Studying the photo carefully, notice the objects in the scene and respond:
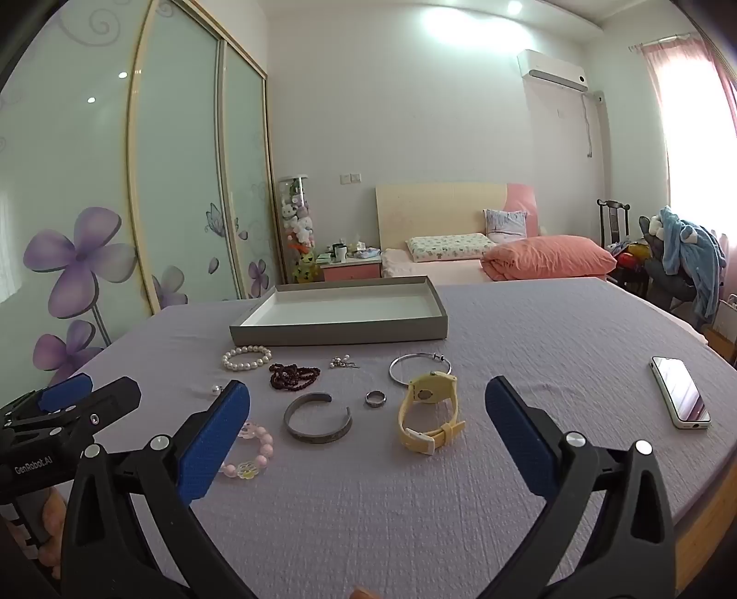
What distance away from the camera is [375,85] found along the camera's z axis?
1.969 metres

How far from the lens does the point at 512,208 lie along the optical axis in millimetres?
2215

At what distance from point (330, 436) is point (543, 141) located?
9.928 feet

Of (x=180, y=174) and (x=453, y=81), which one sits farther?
(x=453, y=81)

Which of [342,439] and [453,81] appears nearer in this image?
[342,439]

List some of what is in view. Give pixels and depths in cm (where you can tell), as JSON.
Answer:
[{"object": "yellow watch", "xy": [429, 413], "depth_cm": 25.4}, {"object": "pink bead bracelet", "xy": [251, 449]}, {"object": "grey cuff", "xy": [318, 419], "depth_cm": 25.9}, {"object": "white phone", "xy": [681, 391]}, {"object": "ring", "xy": [374, 398]}, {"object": "pearl bracelet", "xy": [247, 357]}]

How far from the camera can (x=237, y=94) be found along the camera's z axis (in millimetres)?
1460

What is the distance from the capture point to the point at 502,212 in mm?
2153

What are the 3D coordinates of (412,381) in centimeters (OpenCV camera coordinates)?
(4.2, 7.7, 25.6)

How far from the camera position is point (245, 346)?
0.408 m

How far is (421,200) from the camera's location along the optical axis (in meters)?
2.245

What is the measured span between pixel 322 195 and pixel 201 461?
2453mm

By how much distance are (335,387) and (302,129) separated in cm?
244.6

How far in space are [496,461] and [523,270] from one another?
4.018 ft

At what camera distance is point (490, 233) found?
2.204 m

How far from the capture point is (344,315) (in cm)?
49.0

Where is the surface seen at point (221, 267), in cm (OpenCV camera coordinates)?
(-83.3, -17.9, 146.8)

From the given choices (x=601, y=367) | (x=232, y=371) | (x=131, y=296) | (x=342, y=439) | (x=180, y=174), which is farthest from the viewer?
(x=180, y=174)
